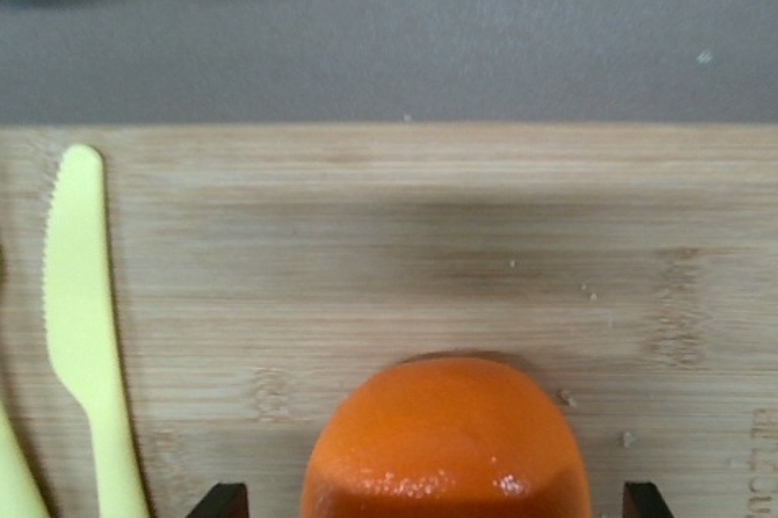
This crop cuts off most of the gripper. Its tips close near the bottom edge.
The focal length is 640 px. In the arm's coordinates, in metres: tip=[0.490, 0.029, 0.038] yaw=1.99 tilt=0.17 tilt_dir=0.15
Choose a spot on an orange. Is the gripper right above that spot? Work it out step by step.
Orange: at (445, 494)
Going straight down, the gripper lands at: (437, 496)
Error right in the picture ≈ 0.004 m
Error up in the picture ≈ 0.014 m
Picture right, in the arm's axes = (cos(yaw), sin(yaw)) = (cos(1.99), sin(1.99)) = (-0.407, 0.913)
Picture up, in the arm's axes = (-sin(yaw), cos(yaw)) = (-0.913, -0.407)
Move = error right * picture right + error up * picture up = 0.004 * (-0.407, 0.913) + 0.014 * (-0.913, -0.407) = (-0.014, -0.002) m
Target = tip + move = (0.490, 0.029) + (-0.014, -0.002) = (0.476, 0.027) m
Distance to move = sqrt((-0.014)^2 + (-0.002)^2) = 0.014 m
Lined up (within 0.02 m)? 0.014 < 0.02, so yes
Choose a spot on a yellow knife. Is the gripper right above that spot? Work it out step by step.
Yellow knife: at (90, 348)
Going straight down, the gripper lands at: (437, 496)
Error right in the picture ≈ -0.108 m
Error up in the picture ≈ 0.028 m
Picture right, in the arm's axes = (cos(yaw), sin(yaw)) = (cos(1.99), sin(1.99)) = (-0.407, 0.913)
Picture up, in the arm's axes = (-sin(yaw), cos(yaw)) = (-0.913, -0.407)
Move = error right * picture right + error up * picture up = -0.108 * (-0.407, 0.913) + 0.028 * (-0.913, -0.407) = (0.018, -0.110) m
Target = tip + move = (0.490, 0.029) + (0.018, -0.110) = (0.508, -0.081) m
Distance to move = sqrt(0.018^2 + (-0.110)^2) = 0.111 m
Lined up (within 0.02 m)? 0.111 >= 0.02, so no
